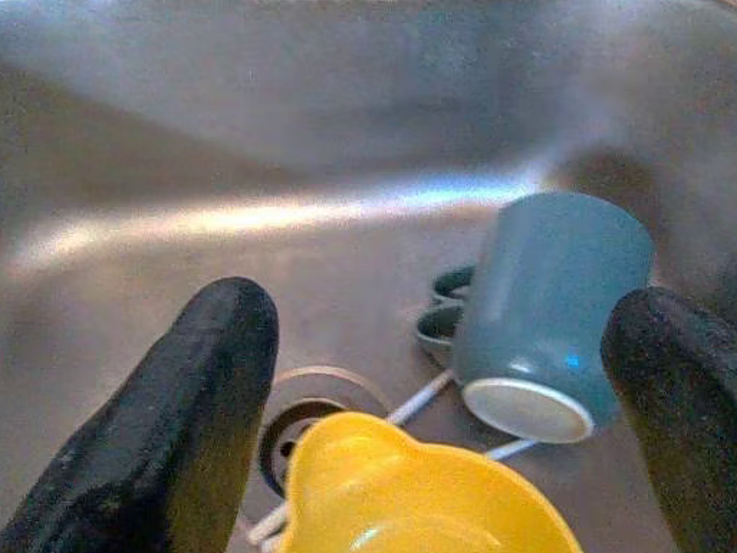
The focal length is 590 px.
Q1. Compute the norm of the vector from the surface at (706, 332) to the blue mug seen at (555, 312). Report lengths in centimetres. A rough figure will do. Spell it out.
A1. fifteen centimetres

Q2. What's the distance to the blue mug seen at (555, 312) from the camera position? Report lengths in centimetres. A rough figure will do. Spell it out.
A2. twenty-three centimetres

Q3. Say which is more distant from the camera: the surface at (706, 332) or the surface at (186, 96).
A3. the surface at (186, 96)

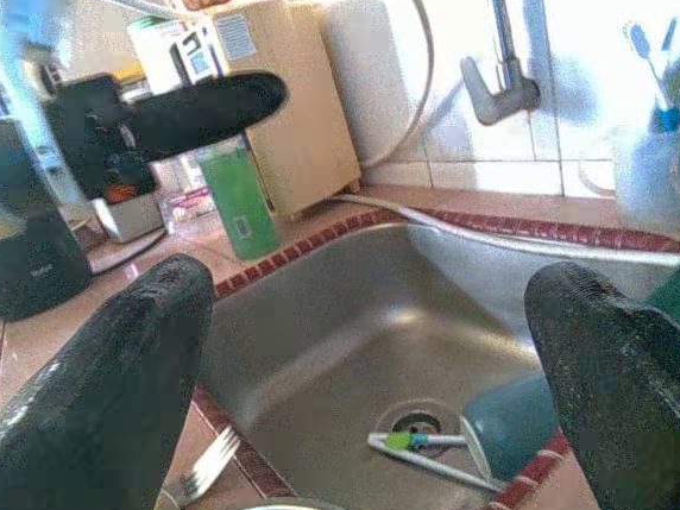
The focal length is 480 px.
Q4. Compute the norm of the vector from the faucet seen at (508, 100) to the surface at (45, 128). Report lengths in centimetres. A rough figure will do. Spell it out.
A4. thirty-eight centimetres

Q5. What's the distance to the surface at (622, 320) from the camera position? Report lengths in centimetres. A rough figure will do. Spell it out.
A5. seven centimetres

Q6. Say which is more distant from the camera: the fork seen at (207, 465) or the faucet seen at (508, 100).
A6. the faucet

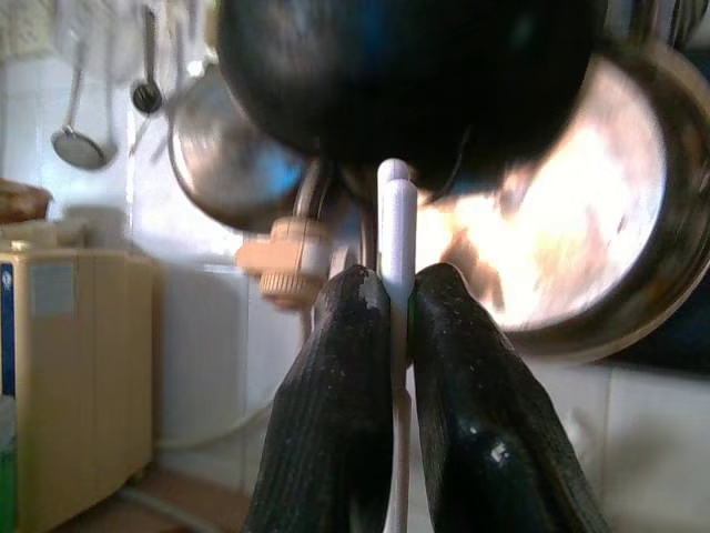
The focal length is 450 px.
Q7. Compute the norm of the vector from the thin white utensil seen at (396, 221) to the surface at (619, 283). Report lengths in centimetres. A rough figure will do. Spell it out.
A7. twenty-seven centimetres

Q8. What's the distance to the surface at (667, 240) from the camera position? Report lengths in centimetres. A rough figure will do. Spell it out.
A8. thirty centimetres

Q9. Say which is more distant from the camera: the thin white utensil seen at (396, 221) or the surface at (585, 53).
A9. the surface at (585, 53)

